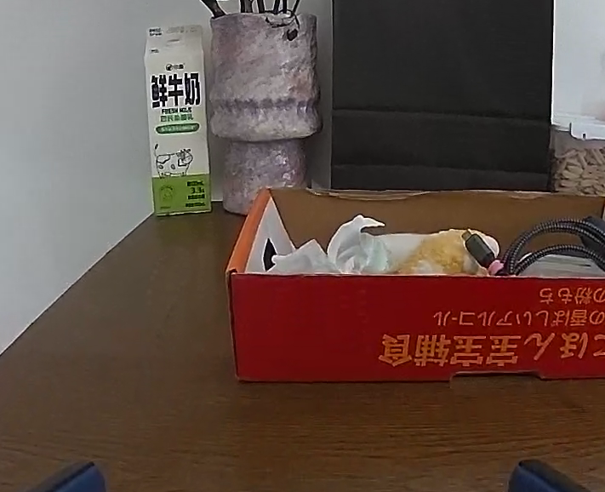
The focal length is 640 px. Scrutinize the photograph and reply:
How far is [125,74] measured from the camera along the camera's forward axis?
0.849 meters

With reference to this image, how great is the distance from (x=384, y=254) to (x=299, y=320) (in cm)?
10.2

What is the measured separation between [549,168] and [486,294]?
1.414 ft

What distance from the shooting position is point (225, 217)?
77.8cm

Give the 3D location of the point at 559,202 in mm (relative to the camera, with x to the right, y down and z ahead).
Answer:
(244, -45, 572)

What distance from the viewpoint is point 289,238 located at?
596 millimetres

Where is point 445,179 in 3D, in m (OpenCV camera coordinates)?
(0.168, -0.080, 0.736)

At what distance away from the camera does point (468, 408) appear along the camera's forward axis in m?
0.355

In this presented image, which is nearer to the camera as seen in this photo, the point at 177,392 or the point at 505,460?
the point at 505,460

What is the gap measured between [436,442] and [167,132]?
557 mm

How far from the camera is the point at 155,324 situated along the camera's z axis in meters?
0.480

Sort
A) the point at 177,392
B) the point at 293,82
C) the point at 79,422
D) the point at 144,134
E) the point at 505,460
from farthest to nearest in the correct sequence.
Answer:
the point at 144,134
the point at 293,82
the point at 177,392
the point at 79,422
the point at 505,460

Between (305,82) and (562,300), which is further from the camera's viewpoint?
(305,82)

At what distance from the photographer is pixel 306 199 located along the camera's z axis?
0.585 metres

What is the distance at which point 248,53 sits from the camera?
2.315 ft

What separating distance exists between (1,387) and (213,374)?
146 mm

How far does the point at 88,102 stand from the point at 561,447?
778 millimetres

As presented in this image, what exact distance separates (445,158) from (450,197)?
16.7 cm

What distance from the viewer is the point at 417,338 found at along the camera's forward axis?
37.1 centimetres

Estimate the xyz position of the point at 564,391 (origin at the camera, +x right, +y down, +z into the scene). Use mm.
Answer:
(164, 88, 367)

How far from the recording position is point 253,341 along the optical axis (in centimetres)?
37.8

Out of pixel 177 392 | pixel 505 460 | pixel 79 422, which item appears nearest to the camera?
pixel 505 460
